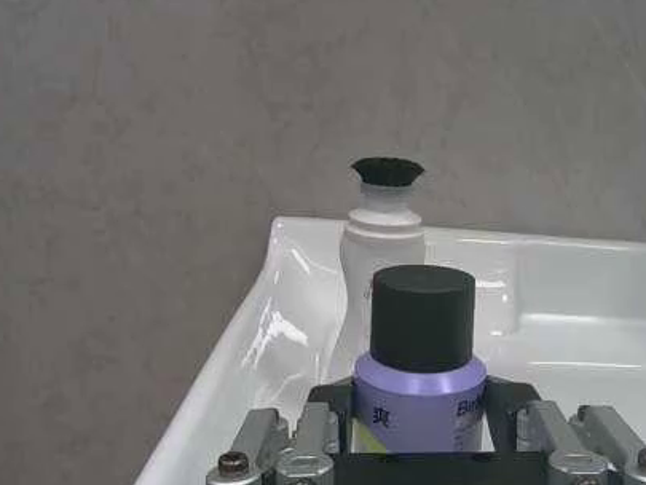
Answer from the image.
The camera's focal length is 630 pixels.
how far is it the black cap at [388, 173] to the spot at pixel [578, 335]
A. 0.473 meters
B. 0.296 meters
B. 0.296 meters
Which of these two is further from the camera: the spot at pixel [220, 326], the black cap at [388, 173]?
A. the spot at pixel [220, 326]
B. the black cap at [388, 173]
A. the spot at pixel [220, 326]
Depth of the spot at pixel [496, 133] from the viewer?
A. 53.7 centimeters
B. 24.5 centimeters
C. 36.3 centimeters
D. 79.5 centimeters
A. 53.7 centimeters
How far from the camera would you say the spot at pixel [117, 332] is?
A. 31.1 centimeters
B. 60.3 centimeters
B. 60.3 centimeters
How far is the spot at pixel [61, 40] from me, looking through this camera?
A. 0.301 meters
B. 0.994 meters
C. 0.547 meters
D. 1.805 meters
C. 0.547 meters
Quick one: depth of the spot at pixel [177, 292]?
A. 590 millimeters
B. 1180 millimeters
A. 590 millimeters
